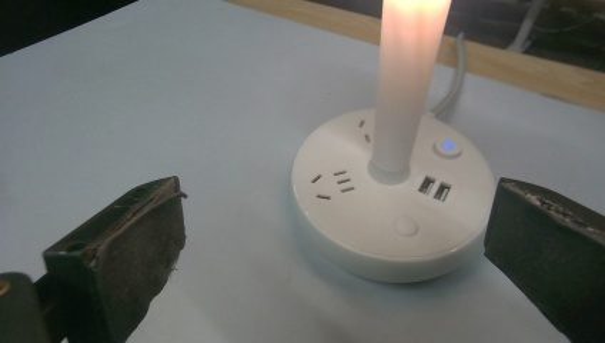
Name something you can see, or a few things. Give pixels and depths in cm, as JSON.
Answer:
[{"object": "plain round button", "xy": [405, 227], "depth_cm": 15.8}, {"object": "stem", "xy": [403, 79], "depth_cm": 12.8}, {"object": "blue-lit button", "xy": [445, 147], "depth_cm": 18.8}]

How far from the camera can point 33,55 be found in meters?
0.38

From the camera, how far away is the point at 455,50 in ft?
1.10

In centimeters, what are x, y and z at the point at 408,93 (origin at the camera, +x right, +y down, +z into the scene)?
(4.6, -3.3, 13.3)

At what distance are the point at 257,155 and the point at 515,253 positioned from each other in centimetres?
18.9

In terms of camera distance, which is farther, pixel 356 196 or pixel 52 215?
pixel 52 215

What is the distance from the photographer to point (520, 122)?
244 millimetres

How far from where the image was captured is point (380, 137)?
0.520 ft

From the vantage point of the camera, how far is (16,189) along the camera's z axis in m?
0.24

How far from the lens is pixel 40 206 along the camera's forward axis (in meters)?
0.22

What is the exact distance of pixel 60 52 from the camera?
15.06 inches

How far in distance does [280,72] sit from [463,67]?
0.17 meters

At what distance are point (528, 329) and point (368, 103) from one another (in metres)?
0.19

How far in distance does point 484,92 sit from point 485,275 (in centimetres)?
17.3

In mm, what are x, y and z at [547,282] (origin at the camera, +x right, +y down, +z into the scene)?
(56, 25, 70)

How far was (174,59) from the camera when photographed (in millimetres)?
349

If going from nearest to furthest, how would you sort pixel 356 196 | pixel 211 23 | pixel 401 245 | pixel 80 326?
1. pixel 80 326
2. pixel 401 245
3. pixel 356 196
4. pixel 211 23

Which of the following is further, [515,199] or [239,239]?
[239,239]
